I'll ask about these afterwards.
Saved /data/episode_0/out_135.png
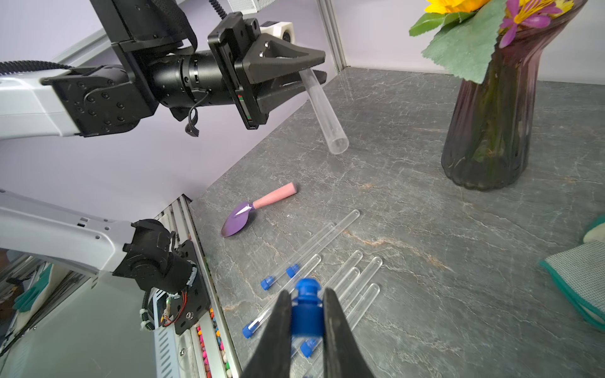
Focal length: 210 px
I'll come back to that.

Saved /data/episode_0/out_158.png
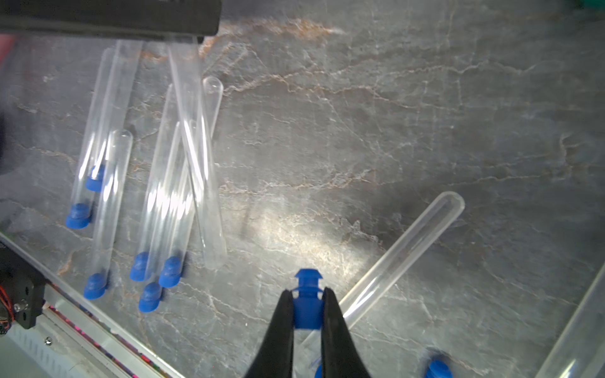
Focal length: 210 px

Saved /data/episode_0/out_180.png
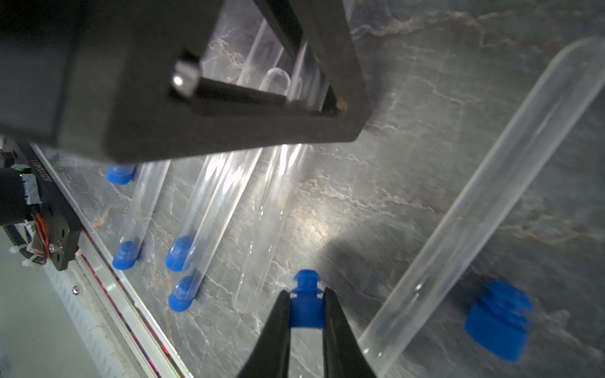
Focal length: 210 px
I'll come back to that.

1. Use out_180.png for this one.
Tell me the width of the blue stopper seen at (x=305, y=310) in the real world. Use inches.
0.5 inches
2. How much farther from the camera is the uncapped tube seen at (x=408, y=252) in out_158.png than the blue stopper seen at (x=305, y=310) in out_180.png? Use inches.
2.0 inches
